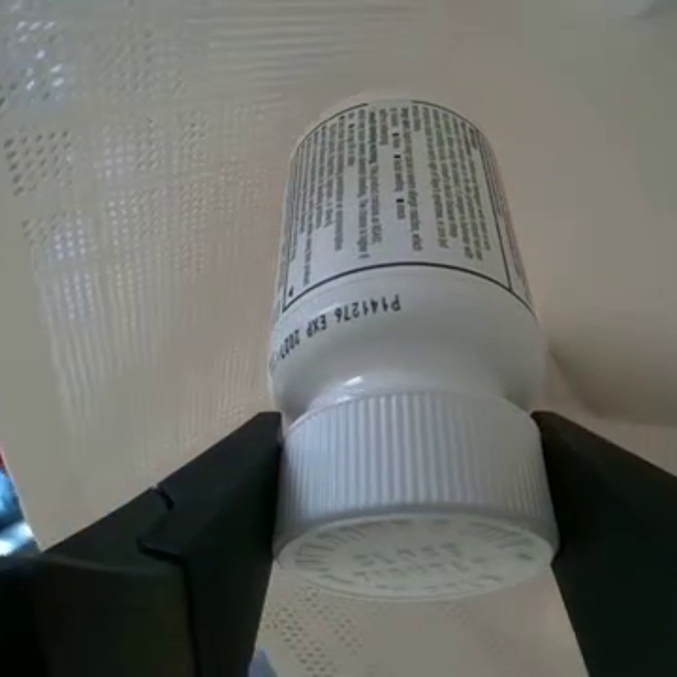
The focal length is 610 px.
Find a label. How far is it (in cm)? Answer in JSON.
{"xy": [395, 200], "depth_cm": 10.5}
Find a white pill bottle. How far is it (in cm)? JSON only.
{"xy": [416, 519], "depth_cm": 7.7}
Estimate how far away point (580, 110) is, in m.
0.235
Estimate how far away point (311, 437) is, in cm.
8.7
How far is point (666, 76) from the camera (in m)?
0.211
